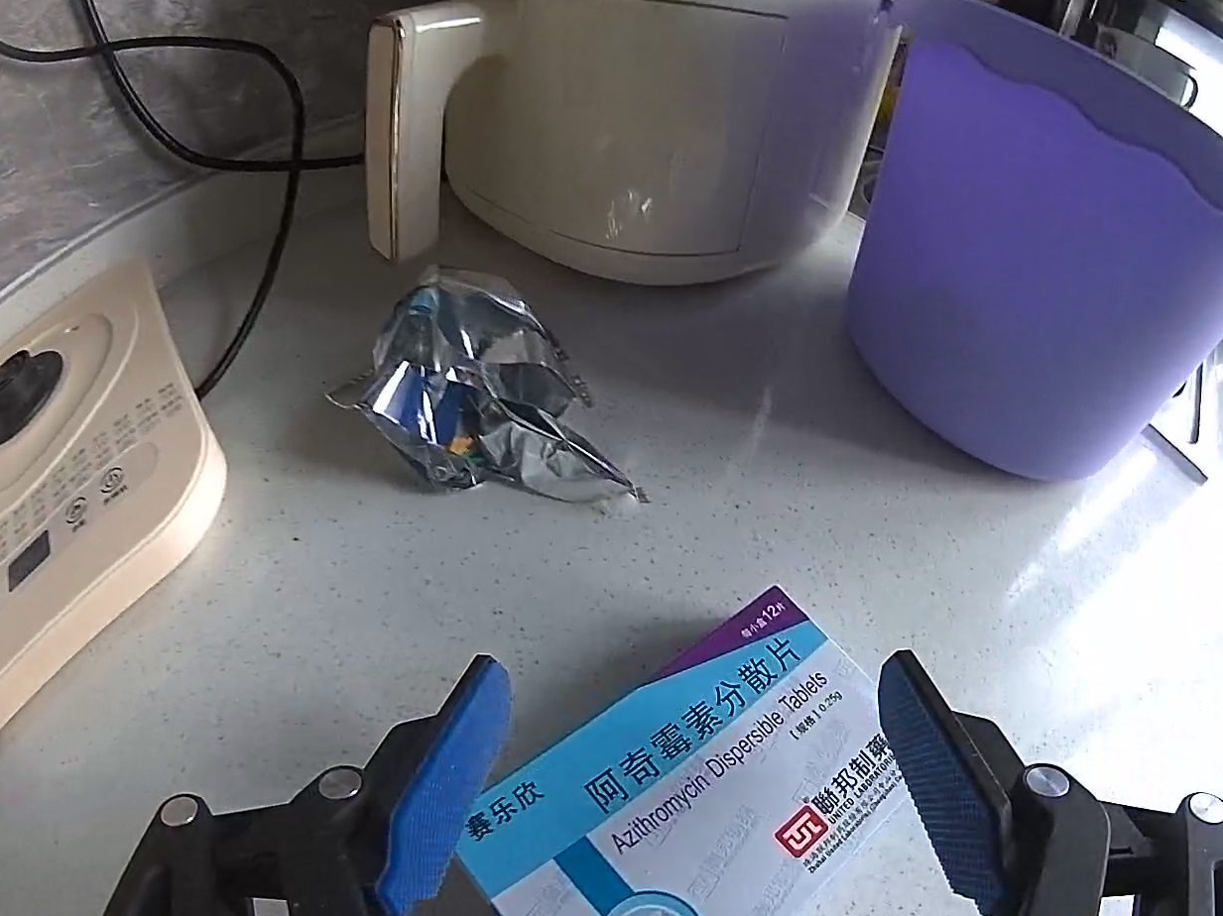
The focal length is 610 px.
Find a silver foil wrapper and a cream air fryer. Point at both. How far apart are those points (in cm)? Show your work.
Silver foil wrapper: at (468, 386), depth ≈ 17.5 cm
Cream air fryer: at (655, 63), depth ≈ 17.4 cm
Gap across the image ≈ 13.1 cm
Depth gap = 17.5 − 17.4 = 0.1 cm
Distance = √(gap across the image² + depth gap²) = √(13.1² + 0.1²) = 13.1 cm
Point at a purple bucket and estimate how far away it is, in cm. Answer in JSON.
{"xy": [1063, 242], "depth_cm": 14.5}
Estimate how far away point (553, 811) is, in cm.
11.1
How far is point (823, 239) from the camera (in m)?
0.330
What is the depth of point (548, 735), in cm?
14.3
